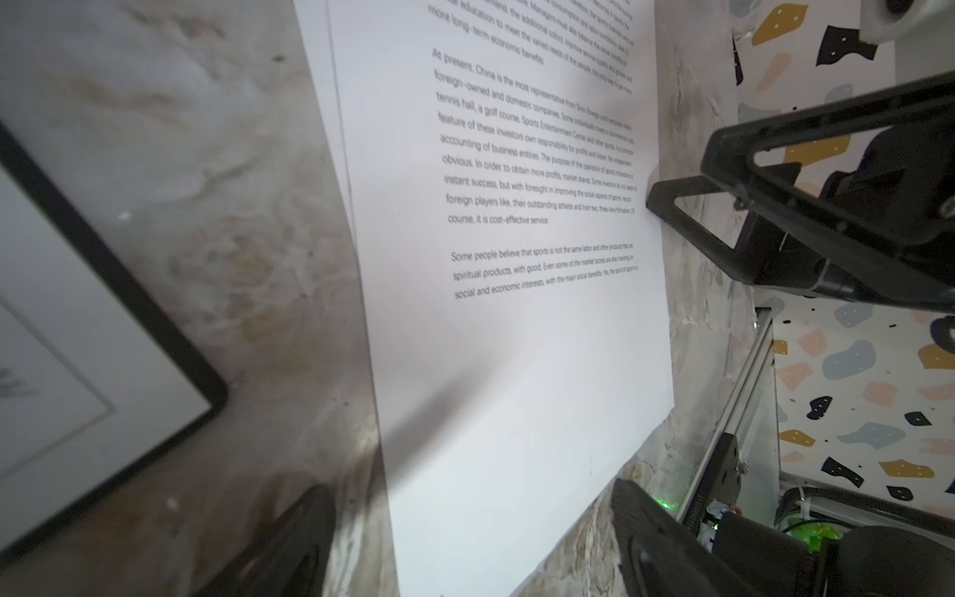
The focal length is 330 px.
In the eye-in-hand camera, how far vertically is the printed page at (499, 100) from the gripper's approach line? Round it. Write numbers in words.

up by four inches

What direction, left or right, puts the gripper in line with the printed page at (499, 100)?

right

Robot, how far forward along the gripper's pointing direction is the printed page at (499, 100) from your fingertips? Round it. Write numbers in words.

four inches

